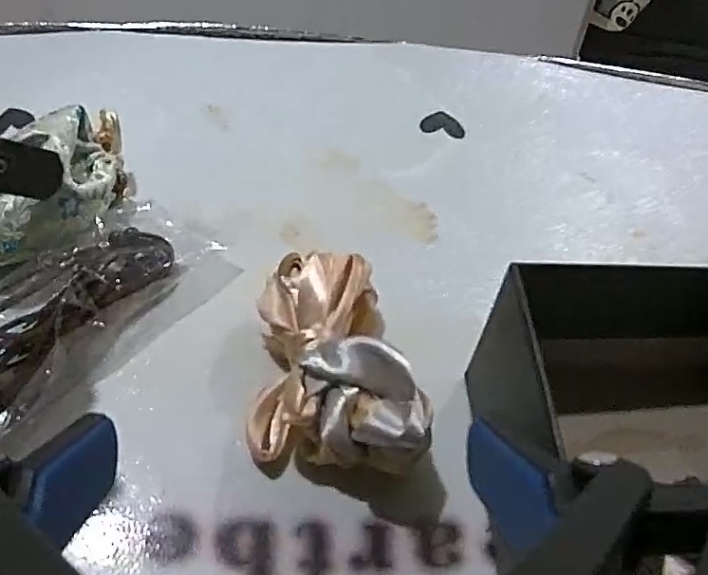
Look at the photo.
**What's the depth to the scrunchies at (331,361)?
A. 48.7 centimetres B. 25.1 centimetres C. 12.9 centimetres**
B

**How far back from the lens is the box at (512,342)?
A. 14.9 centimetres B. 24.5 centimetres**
B

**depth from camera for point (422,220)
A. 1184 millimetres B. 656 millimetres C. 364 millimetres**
C

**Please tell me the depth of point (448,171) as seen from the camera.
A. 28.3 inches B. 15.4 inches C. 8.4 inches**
B

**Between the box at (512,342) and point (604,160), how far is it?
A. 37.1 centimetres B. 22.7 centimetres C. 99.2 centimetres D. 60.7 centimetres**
B

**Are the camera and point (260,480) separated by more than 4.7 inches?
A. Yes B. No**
A

